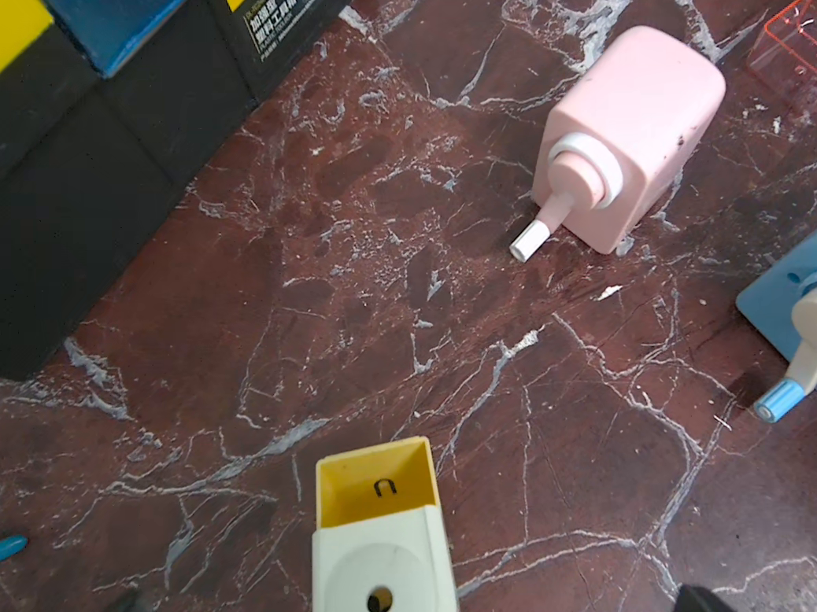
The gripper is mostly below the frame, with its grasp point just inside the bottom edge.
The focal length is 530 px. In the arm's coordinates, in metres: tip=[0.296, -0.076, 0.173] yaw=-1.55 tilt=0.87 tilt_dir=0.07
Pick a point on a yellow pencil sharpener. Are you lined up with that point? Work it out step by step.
Yellow pencil sharpener: at (384, 558)
Spot straight below the gripper: (430, 582)
Error right in the picture: about -0.015 m
Error up in the picture: about 0.007 m
Picture right, in the arm's axes = (cos(yaw), sin(yaw)) = (cos(-1.55), sin(-1.55)) = (0.021, -1.000)
Picture up, in the arm's axes = (-sin(yaw), cos(yaw)) = (1.000, 0.021)
Move = error right * picture right + error up * picture up = -0.015 * (0.021, -1.000) + 0.007 * (1.000, 0.021) = (0.007, 0.015) m
Target = tip + move = (0.296, -0.076) + (0.007, 0.015) = (0.303, -0.061) m
Length of the move = sqrt(0.007^2 + 0.015^2) = 0.017 m
Lined up (within 0.02 m)? 0.017 < 0.02, so yes
